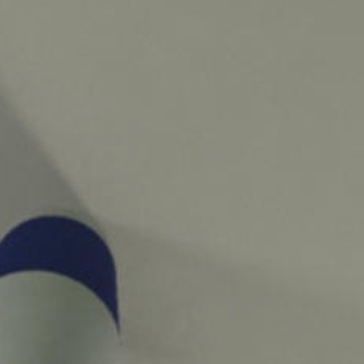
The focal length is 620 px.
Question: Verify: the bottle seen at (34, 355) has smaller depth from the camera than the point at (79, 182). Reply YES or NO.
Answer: YES

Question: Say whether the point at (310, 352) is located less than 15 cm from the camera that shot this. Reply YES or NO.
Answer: NO

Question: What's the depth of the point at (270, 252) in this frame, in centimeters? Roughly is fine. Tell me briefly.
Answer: The distance from the camera to the point at (270, 252) is 30 cm.

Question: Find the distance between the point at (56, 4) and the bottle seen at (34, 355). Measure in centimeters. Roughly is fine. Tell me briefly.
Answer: The Euclidean distance from the point at (56, 4) to the bottle seen at (34, 355) measures 16 cm.

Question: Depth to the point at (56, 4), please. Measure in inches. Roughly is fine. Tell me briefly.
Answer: Along the camera's viewing axis, the point at (56, 4) is 10 in out.

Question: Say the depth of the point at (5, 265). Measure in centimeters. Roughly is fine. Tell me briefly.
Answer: The point at (5, 265) sits 21 cm from the camera.

